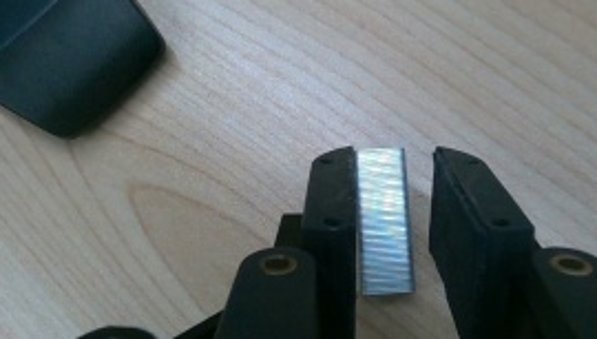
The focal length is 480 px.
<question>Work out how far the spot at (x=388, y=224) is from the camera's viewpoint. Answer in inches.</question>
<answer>3.9 inches.</answer>
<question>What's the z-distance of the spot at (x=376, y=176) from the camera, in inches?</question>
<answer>4.1 inches.</answer>
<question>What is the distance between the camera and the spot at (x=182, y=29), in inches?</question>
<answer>5.8 inches.</answer>
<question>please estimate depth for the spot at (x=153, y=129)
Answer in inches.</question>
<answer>5.5 inches.</answer>
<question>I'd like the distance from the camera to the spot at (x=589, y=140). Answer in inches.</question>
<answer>4.8 inches.</answer>
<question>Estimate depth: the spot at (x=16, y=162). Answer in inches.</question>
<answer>5.7 inches.</answer>
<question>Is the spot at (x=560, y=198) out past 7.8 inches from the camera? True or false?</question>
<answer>False.</answer>
